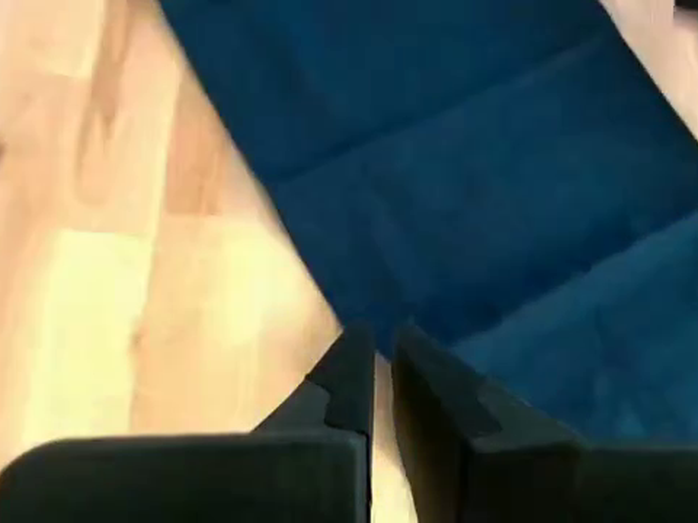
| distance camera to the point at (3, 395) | 0.203 metres. |
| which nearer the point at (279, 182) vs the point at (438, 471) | The point at (438, 471). |
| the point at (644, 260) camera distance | 0.257 metres. |
